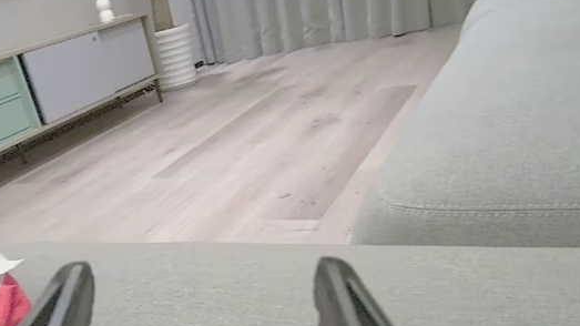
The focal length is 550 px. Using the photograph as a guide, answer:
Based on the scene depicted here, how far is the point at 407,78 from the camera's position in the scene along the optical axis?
8.069ft

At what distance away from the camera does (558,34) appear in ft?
3.04

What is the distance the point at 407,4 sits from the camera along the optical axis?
11.653 ft

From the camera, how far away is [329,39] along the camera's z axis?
3.79 meters

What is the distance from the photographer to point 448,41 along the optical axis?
301.9 cm

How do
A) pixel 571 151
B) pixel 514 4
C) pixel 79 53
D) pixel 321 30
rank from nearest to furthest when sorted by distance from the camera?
pixel 571 151, pixel 514 4, pixel 79 53, pixel 321 30

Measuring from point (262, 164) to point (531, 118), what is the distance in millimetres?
1211

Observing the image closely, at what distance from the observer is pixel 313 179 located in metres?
1.56

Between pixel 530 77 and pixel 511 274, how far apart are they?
1.548 ft

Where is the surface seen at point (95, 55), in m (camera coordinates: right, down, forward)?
(-0.949, -0.528, 2.640)

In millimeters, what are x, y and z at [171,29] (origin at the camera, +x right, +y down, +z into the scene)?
(-711, -792, 3298)

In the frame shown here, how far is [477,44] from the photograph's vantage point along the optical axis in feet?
3.46

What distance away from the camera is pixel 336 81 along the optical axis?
2716 mm

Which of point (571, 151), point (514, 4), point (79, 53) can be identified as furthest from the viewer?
point (79, 53)

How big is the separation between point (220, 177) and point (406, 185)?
3.940 ft

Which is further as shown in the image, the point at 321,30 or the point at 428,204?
the point at 321,30

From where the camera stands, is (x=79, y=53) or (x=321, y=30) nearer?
(x=79, y=53)

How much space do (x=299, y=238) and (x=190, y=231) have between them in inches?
12.33

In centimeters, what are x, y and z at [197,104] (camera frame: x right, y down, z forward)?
(-47.6, -29.8, 282.6)

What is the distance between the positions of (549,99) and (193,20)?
3.67 m

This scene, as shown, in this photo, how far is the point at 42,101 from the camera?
7.566 feet

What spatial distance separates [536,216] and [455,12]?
10.519ft

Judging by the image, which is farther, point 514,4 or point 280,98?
point 280,98
